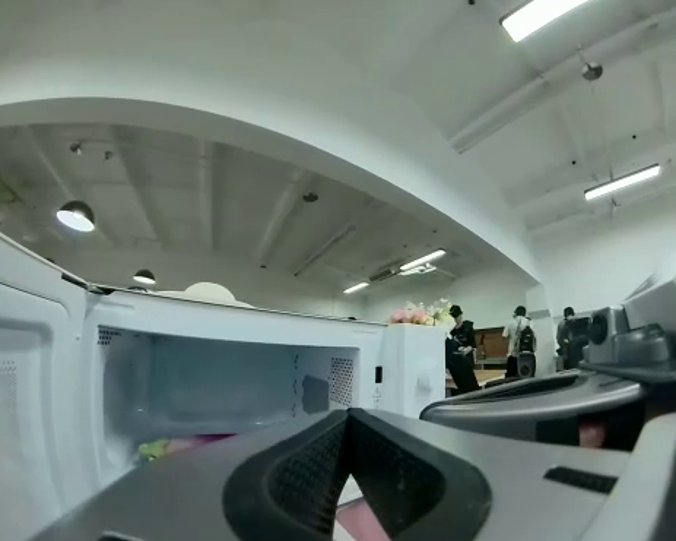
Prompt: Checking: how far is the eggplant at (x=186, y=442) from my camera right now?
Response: ~0.6 ft.

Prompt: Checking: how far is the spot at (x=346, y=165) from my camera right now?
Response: ~4.8 ft.

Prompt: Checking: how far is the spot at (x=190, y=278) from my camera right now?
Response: ~14.1 ft.

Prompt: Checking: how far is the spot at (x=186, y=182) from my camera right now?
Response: ~9.3 ft.

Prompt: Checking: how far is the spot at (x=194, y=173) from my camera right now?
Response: ~8.9 ft.

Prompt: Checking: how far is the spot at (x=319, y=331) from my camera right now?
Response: ~0.8 ft.

